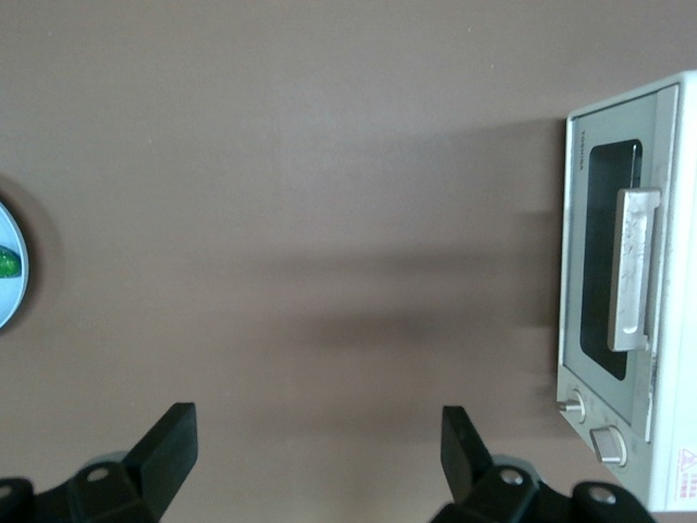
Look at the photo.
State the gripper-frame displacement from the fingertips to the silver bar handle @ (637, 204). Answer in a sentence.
To bring the fingertips to the silver bar handle @ (637, 204), the gripper must move 0.230 m to the right, 0.076 m up and 0.181 m forward.
